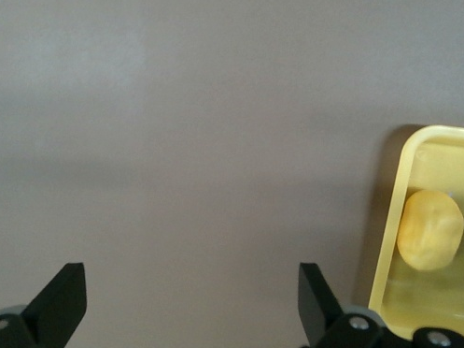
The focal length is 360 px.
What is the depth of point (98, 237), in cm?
49.6
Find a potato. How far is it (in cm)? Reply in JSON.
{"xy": [431, 224], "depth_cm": 40.5}
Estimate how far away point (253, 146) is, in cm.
45.1
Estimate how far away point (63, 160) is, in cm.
48.3
